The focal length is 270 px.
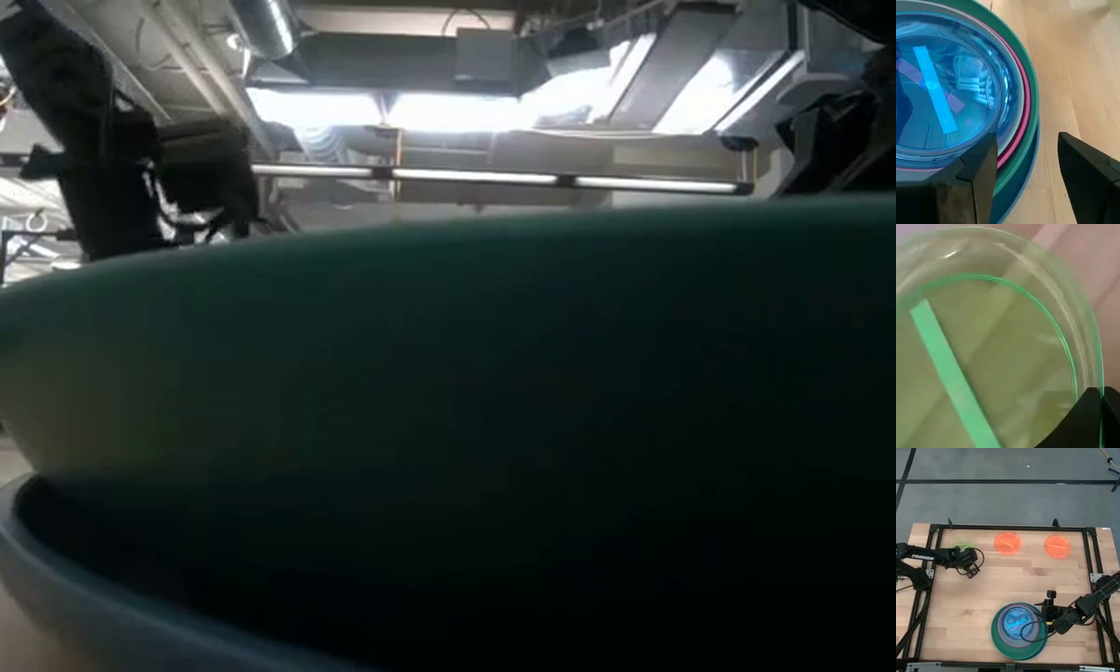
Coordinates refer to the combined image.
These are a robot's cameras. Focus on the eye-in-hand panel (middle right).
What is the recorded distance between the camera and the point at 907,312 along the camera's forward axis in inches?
6.56

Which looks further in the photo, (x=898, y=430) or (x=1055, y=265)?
(x=898, y=430)

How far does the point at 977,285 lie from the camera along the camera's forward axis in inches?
5.92

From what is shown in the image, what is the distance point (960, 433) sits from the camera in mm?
144

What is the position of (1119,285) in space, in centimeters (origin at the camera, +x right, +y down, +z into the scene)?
(5.1, -2.4, 11.9)

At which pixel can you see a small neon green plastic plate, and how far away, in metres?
(962, 365), 0.148 metres

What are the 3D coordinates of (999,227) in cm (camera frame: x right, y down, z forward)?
(-0.3, -5.6, 14.9)

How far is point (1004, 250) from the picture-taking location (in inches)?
5.76

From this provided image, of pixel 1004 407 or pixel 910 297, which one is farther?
pixel 910 297

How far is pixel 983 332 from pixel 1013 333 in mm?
17

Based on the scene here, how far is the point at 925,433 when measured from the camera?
152 mm

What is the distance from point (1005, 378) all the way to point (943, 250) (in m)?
0.078

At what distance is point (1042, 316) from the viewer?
13.3cm

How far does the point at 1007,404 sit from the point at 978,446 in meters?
0.026

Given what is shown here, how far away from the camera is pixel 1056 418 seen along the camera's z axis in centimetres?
12.4

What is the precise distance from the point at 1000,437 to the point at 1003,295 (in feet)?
0.231

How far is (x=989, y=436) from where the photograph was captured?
137 mm
